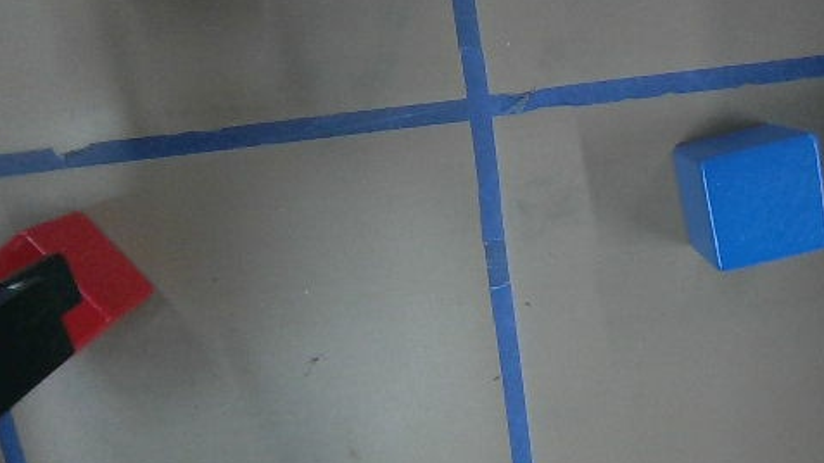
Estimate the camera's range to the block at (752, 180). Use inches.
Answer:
12.9
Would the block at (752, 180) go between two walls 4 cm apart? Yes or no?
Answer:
no
